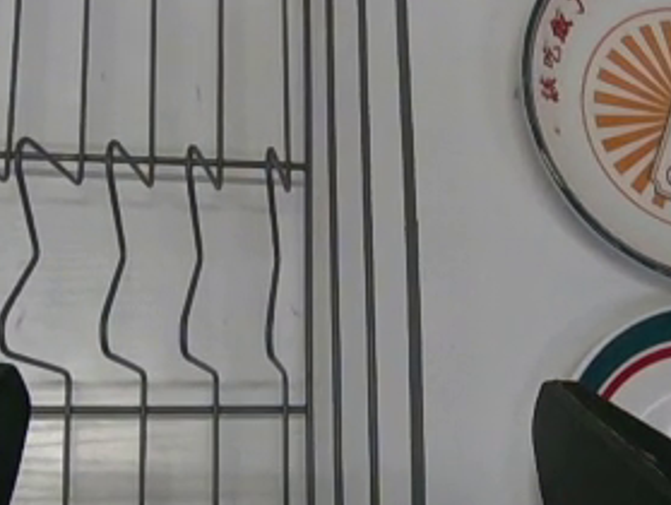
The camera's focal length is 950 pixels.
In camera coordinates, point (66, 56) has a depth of 44.0 centimetres.
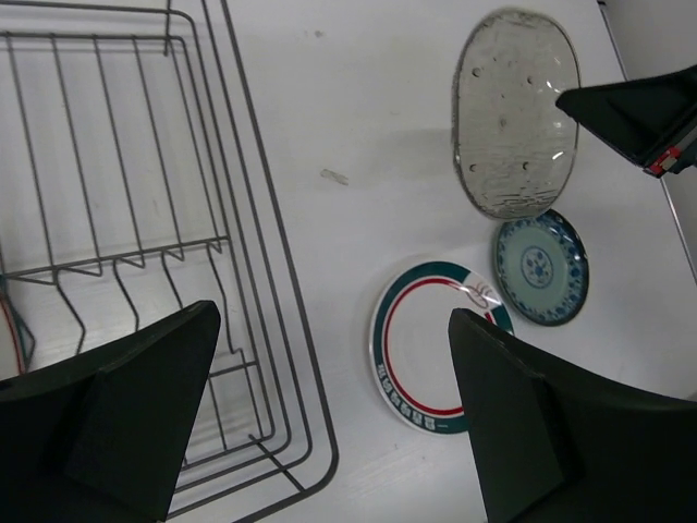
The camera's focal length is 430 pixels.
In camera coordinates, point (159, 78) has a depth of 39.1 centimetres.
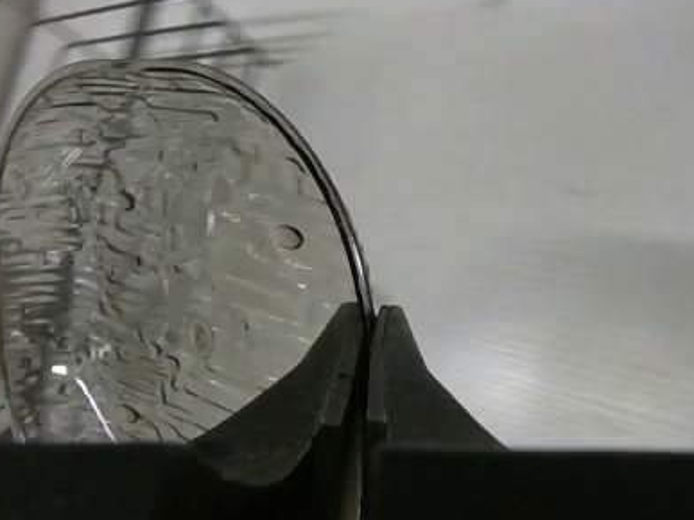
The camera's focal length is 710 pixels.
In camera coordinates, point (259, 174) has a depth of 16.4 centimetres.
